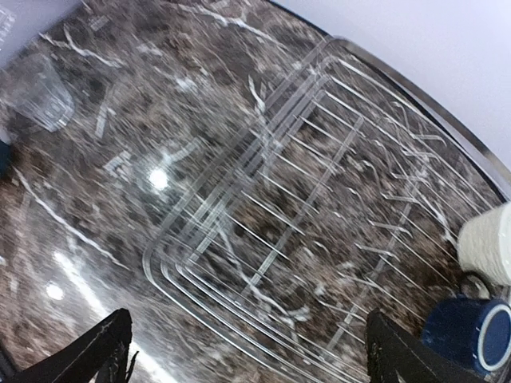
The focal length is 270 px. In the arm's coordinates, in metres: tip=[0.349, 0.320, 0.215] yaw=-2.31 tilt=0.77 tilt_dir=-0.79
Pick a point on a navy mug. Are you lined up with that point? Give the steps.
Navy mug: at (467, 330)
Where the gripper would land, going straight down: (241, 298)
Gap right in the image ≈ 0.225 m
Gap up in the image ≈ -0.052 m
Image right, in the arm's axes = (cos(yaw), sin(yaw)) = (cos(-2.31), sin(-2.31)) = (-0.674, -0.739)
Image up, in the arm's axes = (-sin(yaw), cos(yaw)) = (0.739, -0.674)
Move = gap right × image right + gap up × image up = 0.225 × (-0.674, -0.739) + (-0.052) × (0.739, -0.674) = (-0.190, -0.131) m
Goal = tip + move = (0.349, 0.320) + (-0.190, -0.131) = (0.159, 0.189) m
Length of the move = √((-0.190)² + (-0.131)²) = 0.231 m
Lined up (within 0.02 m)? 0.231 ≥ 0.02, so no
